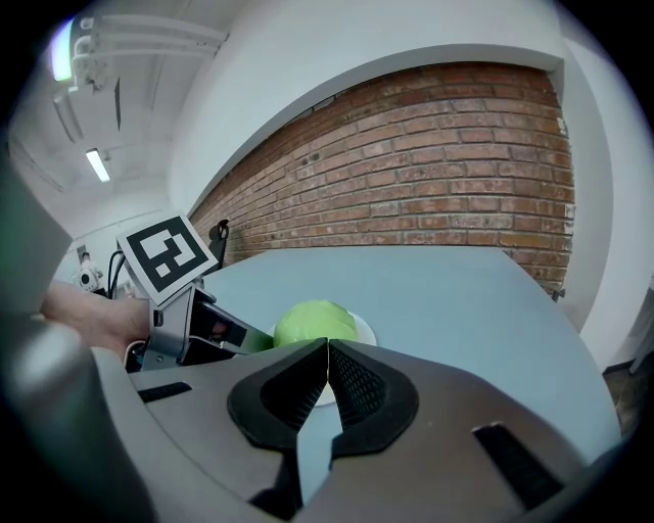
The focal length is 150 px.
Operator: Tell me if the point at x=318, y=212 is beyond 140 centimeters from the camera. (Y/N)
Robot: N.
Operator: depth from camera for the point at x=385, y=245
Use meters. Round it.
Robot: 0.60 meters.
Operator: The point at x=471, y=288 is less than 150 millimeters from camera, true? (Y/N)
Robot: N.
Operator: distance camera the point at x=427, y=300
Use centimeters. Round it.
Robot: 24 centimeters.
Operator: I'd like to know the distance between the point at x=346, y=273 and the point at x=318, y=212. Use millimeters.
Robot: 424 millimeters.
